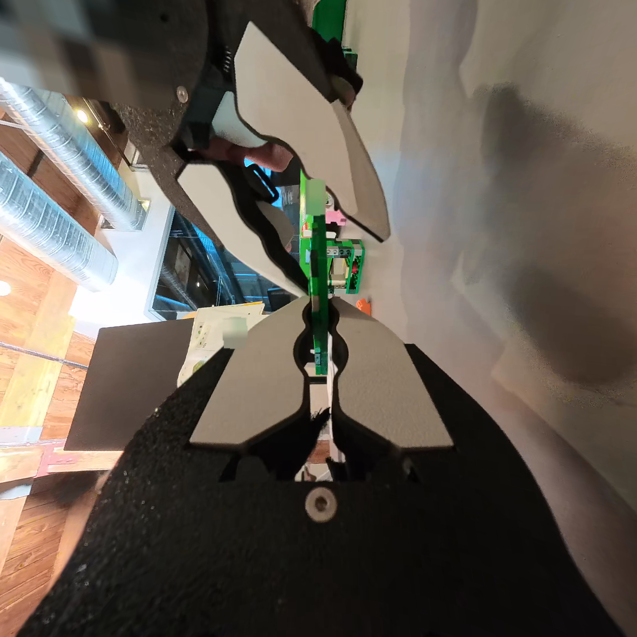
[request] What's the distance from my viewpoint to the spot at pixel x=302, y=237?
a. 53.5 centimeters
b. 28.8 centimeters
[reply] a.
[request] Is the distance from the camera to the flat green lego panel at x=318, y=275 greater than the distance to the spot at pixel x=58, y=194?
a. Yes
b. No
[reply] b.
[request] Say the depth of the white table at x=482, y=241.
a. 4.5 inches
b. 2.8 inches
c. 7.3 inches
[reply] a.
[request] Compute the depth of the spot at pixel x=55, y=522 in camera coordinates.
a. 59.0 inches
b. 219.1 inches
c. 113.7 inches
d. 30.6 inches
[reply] c.
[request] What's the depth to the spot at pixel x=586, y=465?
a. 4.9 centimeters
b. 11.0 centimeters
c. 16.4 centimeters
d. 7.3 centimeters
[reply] d.
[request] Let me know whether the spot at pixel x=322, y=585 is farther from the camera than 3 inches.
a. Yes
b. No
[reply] b.
